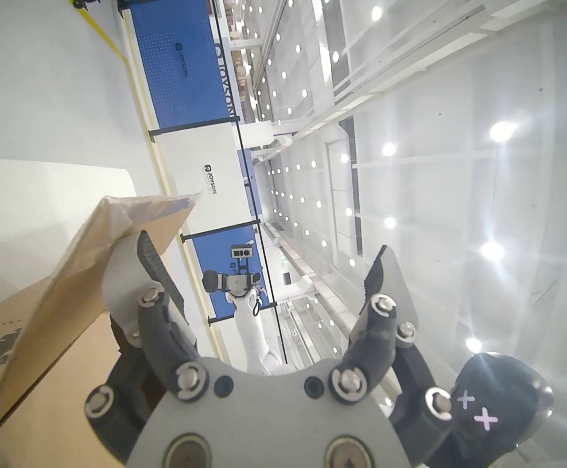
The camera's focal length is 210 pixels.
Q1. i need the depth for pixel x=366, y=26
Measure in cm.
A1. 368.8

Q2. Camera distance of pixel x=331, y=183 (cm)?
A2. 628.9

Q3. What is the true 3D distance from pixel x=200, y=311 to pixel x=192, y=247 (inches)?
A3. 39.8

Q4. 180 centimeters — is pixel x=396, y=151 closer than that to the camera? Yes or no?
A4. No

